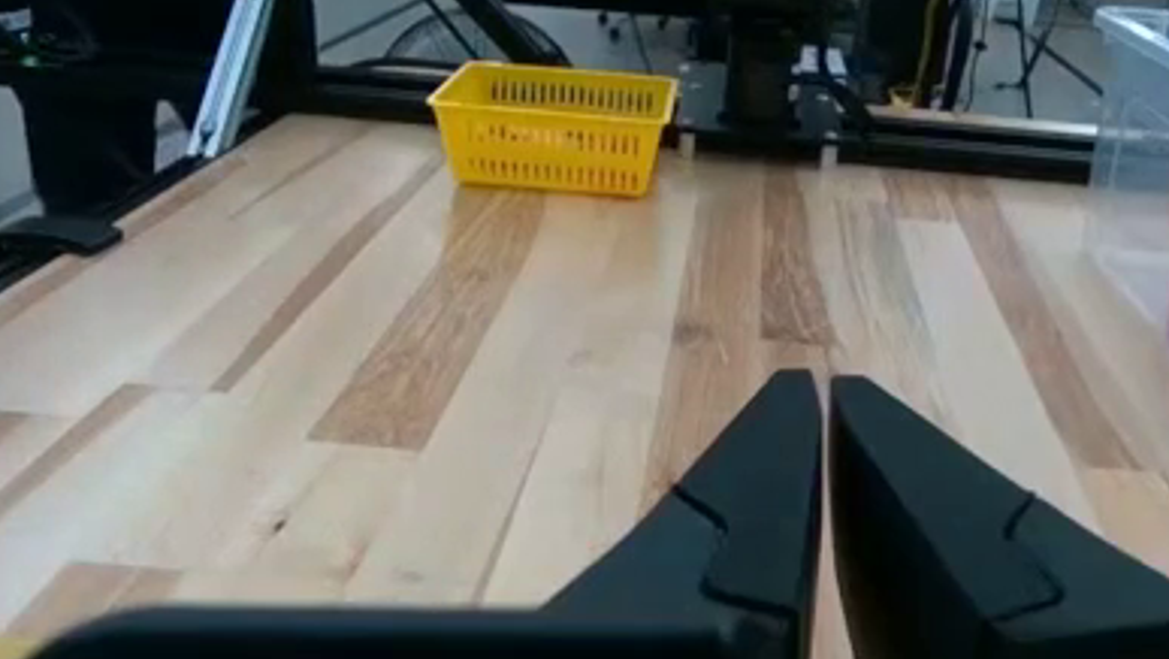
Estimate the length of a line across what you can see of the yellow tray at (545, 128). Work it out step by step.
True size ≈ 14.1 cm
Opposite edges: (438, 120), (660, 138)
Apparent size = √((660 − 438)² + (138 − 120)²) = 223 px
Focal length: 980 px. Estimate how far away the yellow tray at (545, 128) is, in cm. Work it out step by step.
Distance = focal length × true size ÷ apparent size = 980 × 14.1 ÷ 223 = 62.0 cm
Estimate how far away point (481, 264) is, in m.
0.54
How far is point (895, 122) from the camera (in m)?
0.80
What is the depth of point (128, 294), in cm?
47.3
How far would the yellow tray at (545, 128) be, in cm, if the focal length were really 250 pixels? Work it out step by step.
Distance = focal length × true size ÷ apparent size = 250 × 14.1 ÷ 223 = 15.8 cm
